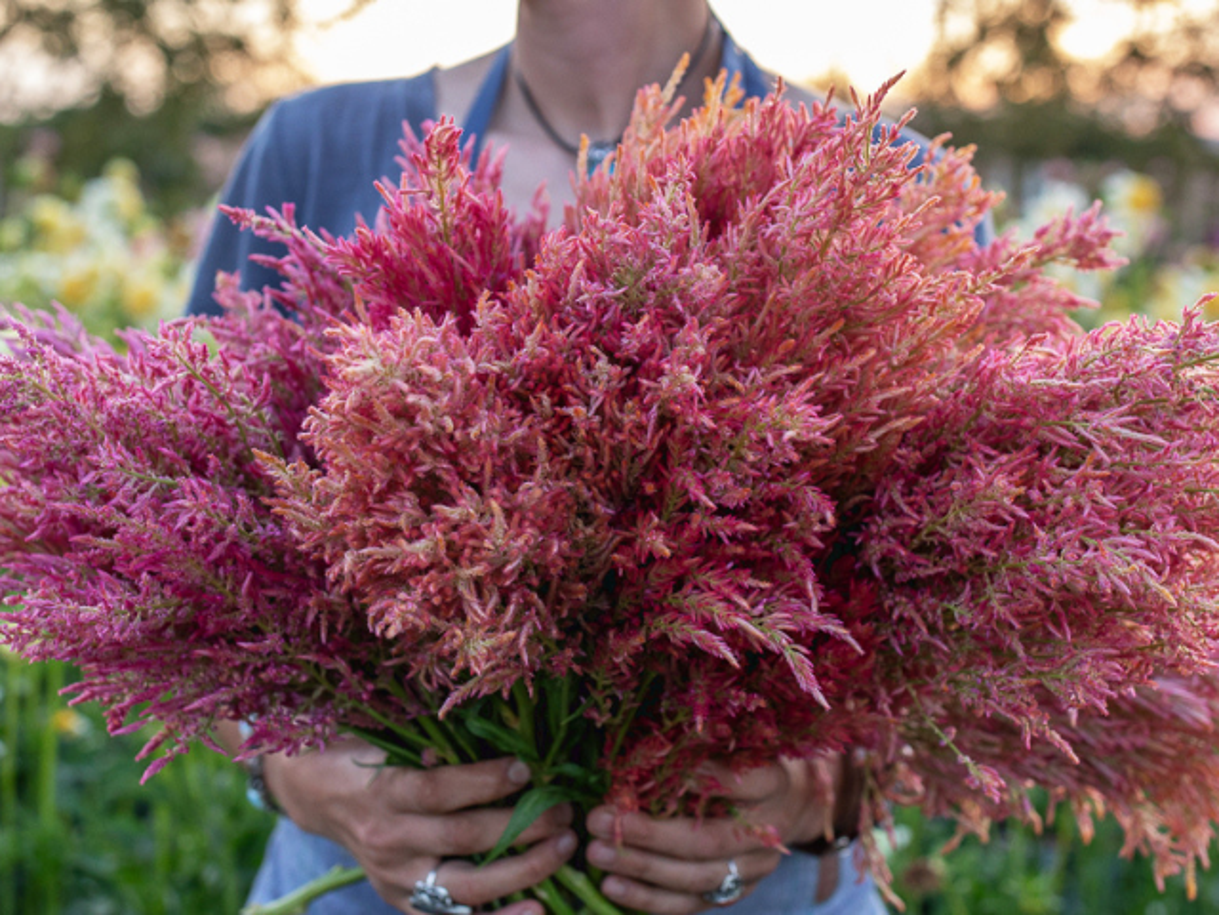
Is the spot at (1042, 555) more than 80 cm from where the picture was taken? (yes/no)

No

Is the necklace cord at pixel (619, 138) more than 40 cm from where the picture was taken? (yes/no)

Yes

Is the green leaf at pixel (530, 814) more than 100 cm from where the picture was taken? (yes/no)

No

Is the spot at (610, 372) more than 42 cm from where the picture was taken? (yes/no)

Yes

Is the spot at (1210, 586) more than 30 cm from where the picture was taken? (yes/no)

Yes

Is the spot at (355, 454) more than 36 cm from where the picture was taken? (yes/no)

Yes

